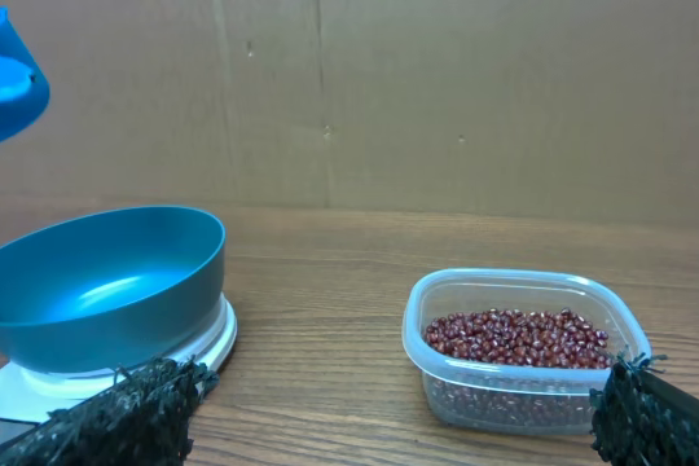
* **the white scale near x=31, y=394 sideways distance from gripper:** left: 262 millimeters
* **Euclidean distance to the blue bowl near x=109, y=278 from fingertips:** 383 millimeters
* **the white scale depth estimate:** 293 millimeters
